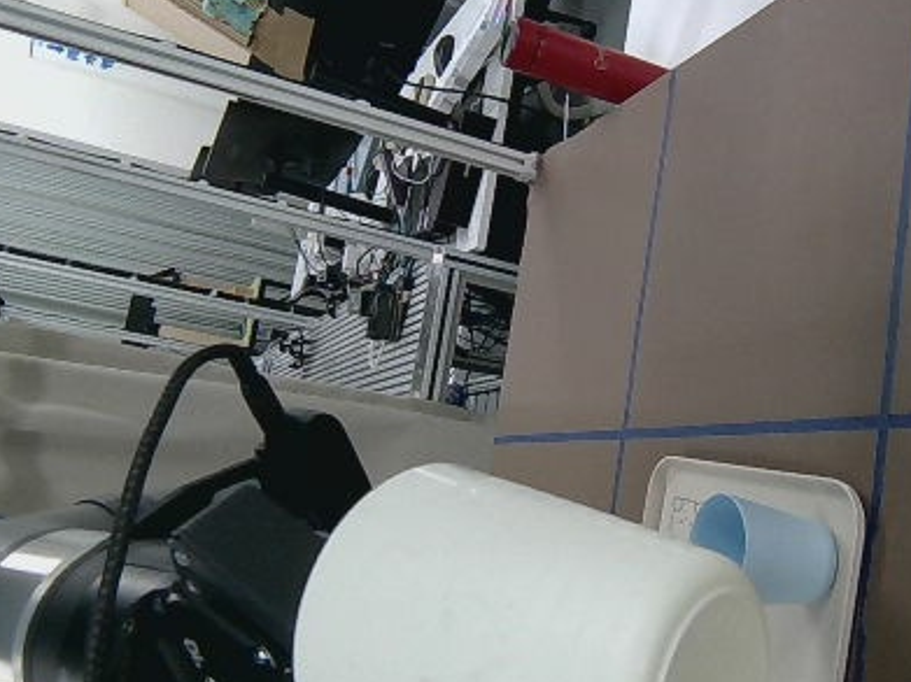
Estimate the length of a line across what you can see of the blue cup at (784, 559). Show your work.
Real size ≈ 10.2 cm
Edges: (693, 529), (835, 576)
Size in the image = sqrt((835 - 693)^2 + (576 - 529)^2) = 150 px
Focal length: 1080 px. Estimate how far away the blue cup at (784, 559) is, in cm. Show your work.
Depth = focal length * real size / size in the image = 1080 * 10.2 / 150 = 73.4 cm
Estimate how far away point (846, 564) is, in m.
0.735
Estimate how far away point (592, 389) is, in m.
1.184
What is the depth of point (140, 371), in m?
1.801
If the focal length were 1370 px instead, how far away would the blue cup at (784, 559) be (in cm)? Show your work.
Depth = focal length * real size / size in the image = 1370 * 10.2 / 150 = 93.2 cm
